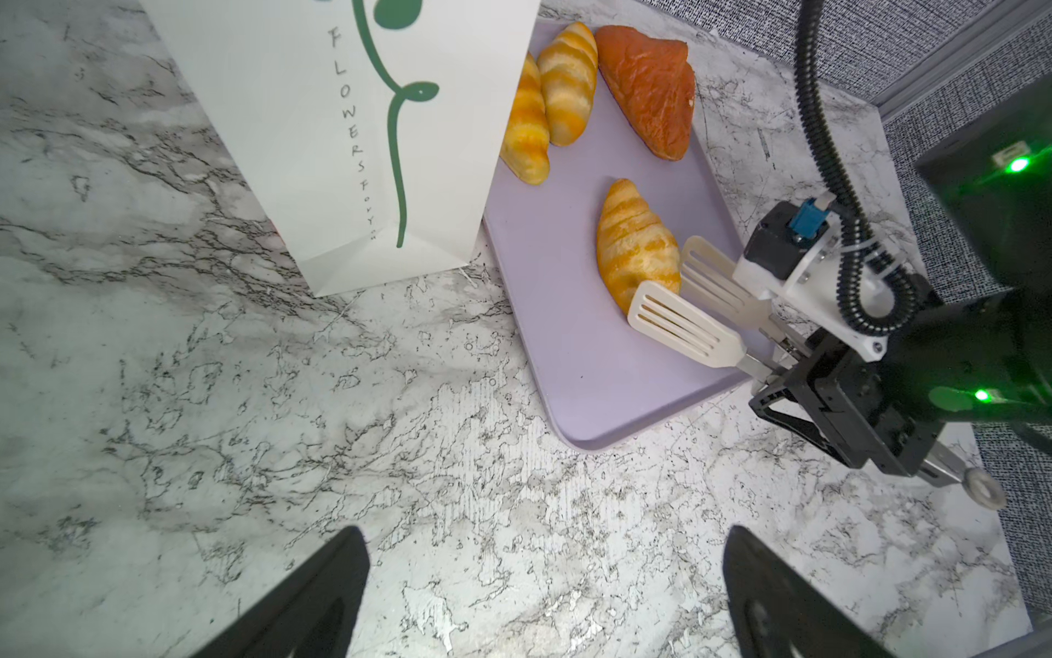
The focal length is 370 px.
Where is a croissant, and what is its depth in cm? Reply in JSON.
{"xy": [634, 239], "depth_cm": 30.5}
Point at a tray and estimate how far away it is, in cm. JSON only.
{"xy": [598, 393], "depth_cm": 30.4}
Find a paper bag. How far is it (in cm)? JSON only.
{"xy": [286, 113], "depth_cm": 12.9}
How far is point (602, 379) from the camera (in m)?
0.308
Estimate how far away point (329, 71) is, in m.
0.123
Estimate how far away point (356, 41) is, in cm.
11.9
